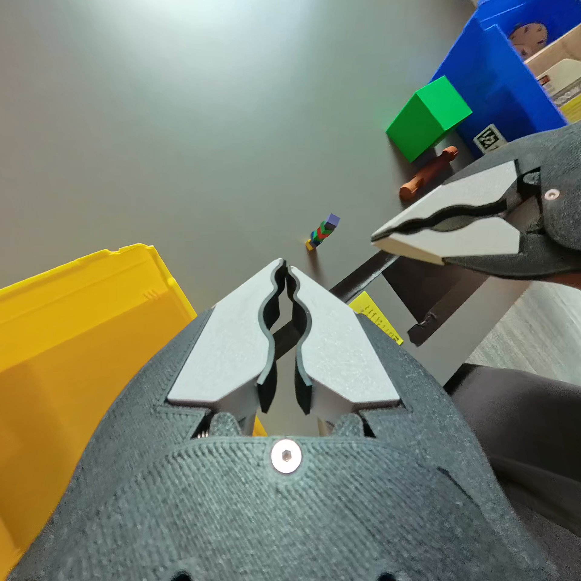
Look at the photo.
**Question:** The surface at 554,316 closer than 100 inches to the lens?
**Answer:** yep

**Question:** Estimate the true distance between the surface at 554,316 and the surface at 55,115.
**Answer:** 83 inches

**Question:** Could you estimate how far the surface at 392,179 is from the camera?
**Answer:** 13 inches

**Question:** I'm checking: the surface at 93,16 further than 6 inches from the camera?
**Answer:** yep

**Question:** How far is the surface at 55,115 from where the picture was taken?
**Answer:** 10 inches

**Question:** Give the depth of the surface at 429,113 relative to the camera.
**Answer:** 12 inches

**Question:** What distance separates the surface at 54,444 from the camera?
**Answer:** 8 inches

**Question:** the depth at the surface at 315,166?
**Answer:** 12 inches

